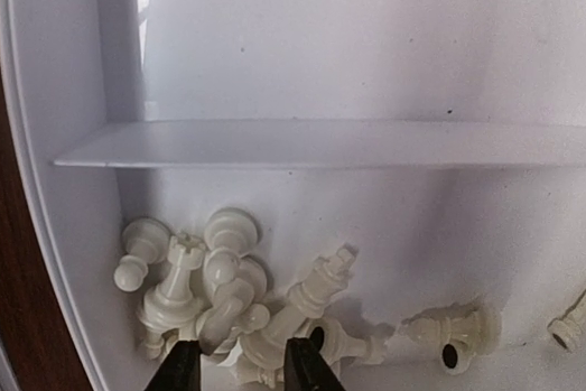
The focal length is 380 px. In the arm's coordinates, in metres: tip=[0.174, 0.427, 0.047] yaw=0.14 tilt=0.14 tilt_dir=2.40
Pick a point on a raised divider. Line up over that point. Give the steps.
Raised divider: at (322, 142)
Spot straight below the gripper: (248, 317)
Gap right in the picture ≈ 0.018 m
Gap up in the picture ≈ 0.056 m
Picture right, in the arm's axes = (cos(yaw), sin(yaw)) = (cos(0.14), sin(0.14)) = (0.990, 0.140)
Picture up, in the arm's axes = (-sin(yaw), cos(yaw)) = (-0.140, 0.990)
Move = gap right · picture right + gap up · picture up = 0.018 · (0.990, 0.140) + 0.056 · (-0.140, 0.990) = (0.010, 0.058) m
Target = tip + move = (0.174, 0.427) + (0.010, 0.058) = (0.184, 0.485) m
Length of the move = √(0.010² + 0.058²) = 0.059 m
Lined up before moving (within 0.02 m)? 0.059 ≥ 0.02, so no
